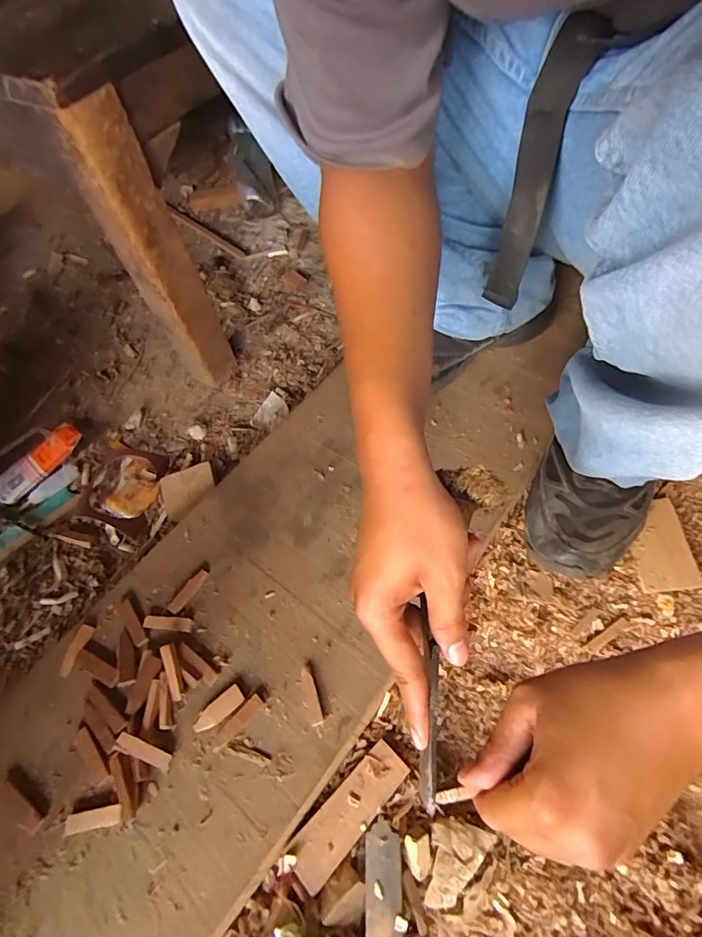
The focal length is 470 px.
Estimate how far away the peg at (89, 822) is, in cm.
37.9
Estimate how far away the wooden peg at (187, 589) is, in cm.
46.9
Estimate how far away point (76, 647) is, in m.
0.445
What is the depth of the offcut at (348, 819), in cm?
38.1
